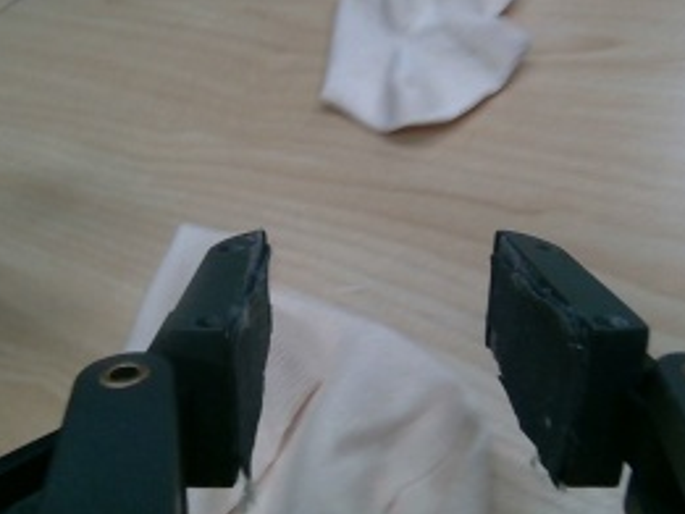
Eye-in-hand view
> Range to the spot at (376,234), in cm? Answer in JSON.
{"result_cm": 19.2}
> Where along the depth axis is the spot at (615,441), counting from the camera, in cm? Answer in JSON.
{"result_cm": 7.4}
> What distance is the spot at (565,494) from the camera at, in cm? Answer in JSON.
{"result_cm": 13.2}
> Calculate the distance from the spot at (471,35) to the spot at (615,441). I need it in cm. Answer in JSON.
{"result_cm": 19.6}
> What depth would a depth sensor at the camera report for the spot at (397,245), in cm? Answer in JSON.
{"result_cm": 18.7}
> How much larger is the depth of the spot at (471,35) than that of the spot at (282,389), in cm? Answer in JSON.
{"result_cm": 6.9}
> Please give distance of the spot at (565,494) from the spot at (397,245). I need it in cm. Answer in JSON.
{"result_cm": 8.7}
> depth of the spot at (206,197)
I need it in cm. Answer in JSON.
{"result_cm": 22.3}
